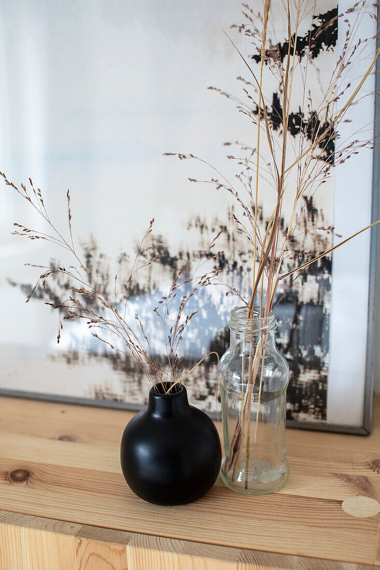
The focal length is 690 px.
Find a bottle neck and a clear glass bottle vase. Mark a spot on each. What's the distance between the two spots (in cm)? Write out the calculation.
Bottle neck: at (251, 329), depth ≈ 63.8 cm
Clear glass bottle vase: at (254, 405), depth ≈ 66.0 cm
Gap in the image plane ≈ 7.4 cm
Depth gap = 66.0 - 63.8 = 2.2 cm
Straight-line distance = √(gap in the image plane² + depth gap²) = √(7.4² + 2.2²) = 7.7 cm
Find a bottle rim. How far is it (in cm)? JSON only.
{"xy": [251, 321], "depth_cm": 63.9}
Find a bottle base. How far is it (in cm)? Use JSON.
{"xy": [255, 477], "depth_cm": 66.3}
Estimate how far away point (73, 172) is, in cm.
78.3
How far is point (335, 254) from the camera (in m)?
0.73
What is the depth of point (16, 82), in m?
0.78
